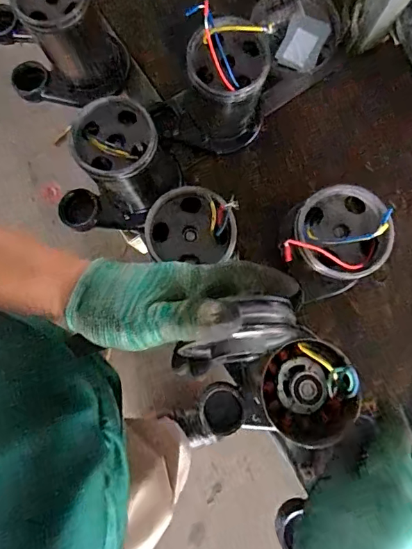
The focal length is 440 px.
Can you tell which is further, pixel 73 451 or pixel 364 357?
pixel 364 357

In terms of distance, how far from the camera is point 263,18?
599mm

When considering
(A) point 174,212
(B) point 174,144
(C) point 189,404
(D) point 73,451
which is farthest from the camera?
(C) point 189,404

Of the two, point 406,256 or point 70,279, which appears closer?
point 70,279

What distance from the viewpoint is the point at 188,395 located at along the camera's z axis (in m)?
1.312

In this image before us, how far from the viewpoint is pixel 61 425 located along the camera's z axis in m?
0.369

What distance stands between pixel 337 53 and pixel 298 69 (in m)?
0.062

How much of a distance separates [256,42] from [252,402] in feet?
1.380

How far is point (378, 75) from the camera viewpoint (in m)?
0.600

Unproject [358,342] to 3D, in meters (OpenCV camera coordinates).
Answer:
(0.199, 0.076, 0.613)

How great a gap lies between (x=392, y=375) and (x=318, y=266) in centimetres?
24.8

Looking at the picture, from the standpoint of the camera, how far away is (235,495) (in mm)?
1347

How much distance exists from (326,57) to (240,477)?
1.127 metres

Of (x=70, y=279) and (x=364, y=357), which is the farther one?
(x=364, y=357)

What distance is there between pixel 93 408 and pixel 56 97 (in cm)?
43.2

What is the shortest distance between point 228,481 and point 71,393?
106.7 centimetres

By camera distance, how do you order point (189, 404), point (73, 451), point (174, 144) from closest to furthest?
point (73, 451) → point (174, 144) → point (189, 404)

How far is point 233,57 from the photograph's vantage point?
1.477ft

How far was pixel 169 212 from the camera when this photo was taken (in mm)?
444

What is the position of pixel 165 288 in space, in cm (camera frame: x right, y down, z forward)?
(-2.9, 0.4, 32.0)

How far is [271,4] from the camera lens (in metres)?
0.592

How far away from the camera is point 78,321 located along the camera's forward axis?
0.322 meters

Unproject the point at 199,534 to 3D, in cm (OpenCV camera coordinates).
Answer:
(-1.7, 64.8, 135.3)
